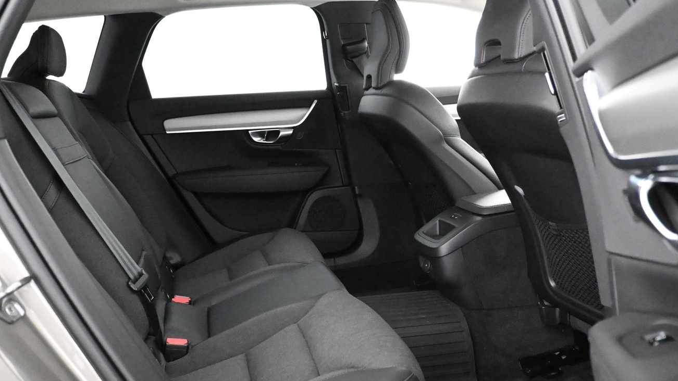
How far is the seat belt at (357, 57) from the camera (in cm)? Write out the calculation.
Edges: (362, 38), (362, 75)
Physical size ≈ 13.0 cm
Size in the image = 75 − 38 = 37 px
Focal length ≈ 610 px
Distance from the camera = focal length × physical size / size in the image = 610 × 13.0 / 37 = 214.3 cm
